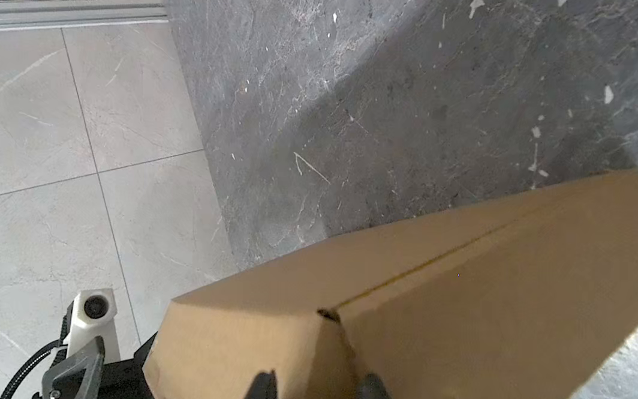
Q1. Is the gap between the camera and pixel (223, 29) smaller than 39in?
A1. Yes.

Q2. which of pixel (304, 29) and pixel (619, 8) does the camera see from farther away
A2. Pixel (304, 29).

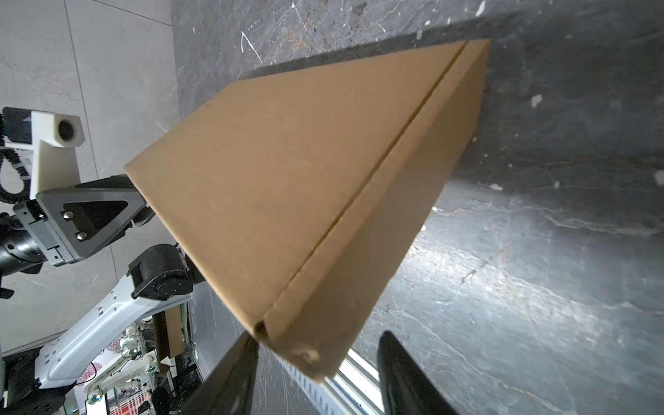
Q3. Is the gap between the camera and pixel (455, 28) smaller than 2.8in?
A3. No.

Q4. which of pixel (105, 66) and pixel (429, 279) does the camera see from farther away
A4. Pixel (105, 66).

